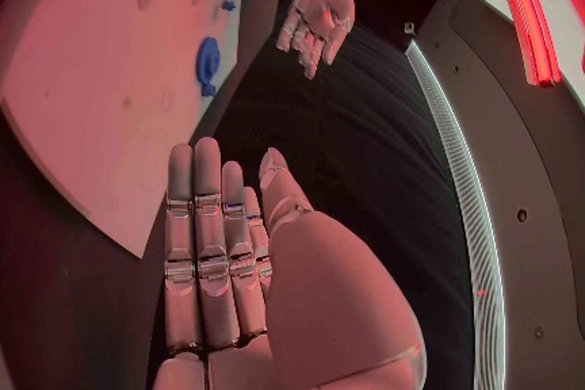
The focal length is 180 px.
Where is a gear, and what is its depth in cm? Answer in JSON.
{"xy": [207, 65], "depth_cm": 22.7}
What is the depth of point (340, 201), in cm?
77.0
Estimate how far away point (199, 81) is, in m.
0.238
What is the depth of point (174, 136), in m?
0.216
